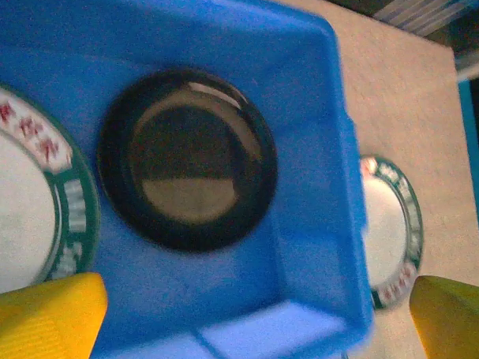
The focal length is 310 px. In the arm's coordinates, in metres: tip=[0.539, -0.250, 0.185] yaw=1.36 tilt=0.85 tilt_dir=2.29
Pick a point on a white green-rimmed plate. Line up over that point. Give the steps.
White green-rimmed plate: pixel (31, 203)
Where the gripper would land: (134, 255)
Gap right in the picture ≈ -0.067 m
Gap up in the picture ≈ 0.034 m
Picture right, in the arm's axes = (cos(yaw), sin(yaw)) = (cos(1.36), sin(1.36)) = (0.209, 0.978)
Picture up, in the arm's axes = (-sin(yaw), cos(yaw)) = (-0.978, 0.209)
Move = gap right · picture right + gap up · picture up = -0.067 · (0.209, 0.978) + 0.034 · (-0.978, 0.209) = (-0.047, -0.058) m
Target = tip + move = (0.539, -0.250) + (-0.047, -0.058) = (0.492, -0.308) m
Distance to move = √((-0.047)² + (-0.058)²) = 0.075 m
Lined up already (within 0.02 m)? 0.075 ≥ 0.02, so no
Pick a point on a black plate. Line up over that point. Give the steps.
Black plate: pixel (188, 159)
Where the gripper would land: (134, 255)
Gap right in the picture ≈ 0.034 m
Gap up in the picture ≈ 0.075 m
Picture right, in the arm's axes = (cos(yaw), sin(yaw)) = (cos(1.36), sin(1.36)) = (0.209, 0.978)
Picture up, in the arm's axes = (-sin(yaw), cos(yaw)) = (-0.978, 0.209)
Move = gap right · picture right + gap up · picture up = 0.034 · (0.209, 0.978) + 0.075 · (-0.978, 0.209) = (-0.066, 0.049) m
Target = tip + move = (0.539, -0.250) + (-0.066, 0.049) = (0.473, -0.201) m
Distance to move = √((-0.066)² + 0.049²) = 0.082 m
Lined up already (within 0.02 m)? 0.082 ≥ 0.02, so no
